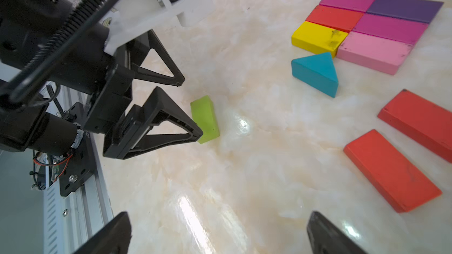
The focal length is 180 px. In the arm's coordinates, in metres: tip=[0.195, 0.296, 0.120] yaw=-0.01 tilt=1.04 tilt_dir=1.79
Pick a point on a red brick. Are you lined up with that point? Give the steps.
Red brick: pixel (400, 182)
Going straight down, the gripper lands at: (259, 230)
Offset right in the image ≈ 0.121 m
Offset up in the image ≈ 0.031 m
Image right, in the arm's axes = (cos(yaw), sin(yaw)) = (cos(-0.01), sin(-0.01)) = (1.000, -0.010)
Image up, in the arm's axes = (-sin(yaw), cos(yaw)) = (0.010, 1.000)
Move = offset right × image right + offset up × image up = 0.121 × (1.000, -0.010) + 0.031 × (0.010, 1.000) = (0.121, 0.030) m
Target = tip + move = (0.195, 0.296) + (0.121, 0.030) = (0.316, 0.326) m
Length of the move = √(0.121² + 0.030²) = 0.125 m
Lined up (within 0.02 m)? 0.125 ≥ 0.02, so no
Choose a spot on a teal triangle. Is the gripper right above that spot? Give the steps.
Teal triangle: pixel (319, 62)
Going straight down, the gripper lands at: (259, 230)
Offset right in the image ≈ 0.089 m
Offset up in the image ≈ 0.152 m
Image right, in the arm's axes = (cos(yaw), sin(yaw)) = (cos(-0.01), sin(-0.01)) = (1.000, -0.010)
Image up, in the arm's axes = (-sin(yaw), cos(yaw)) = (0.010, 1.000)
Move = offset right × image right + offset up × image up = 0.089 × (1.000, -0.010) + 0.152 × (0.010, 1.000) = (0.091, 0.151) m
Target = tip + move = (0.195, 0.296) + (0.091, 0.151) = (0.286, 0.447) m
Length of the move = √(0.091² + 0.151²) = 0.176 m
Lined up (within 0.02 m)? 0.176 ≥ 0.02, so no
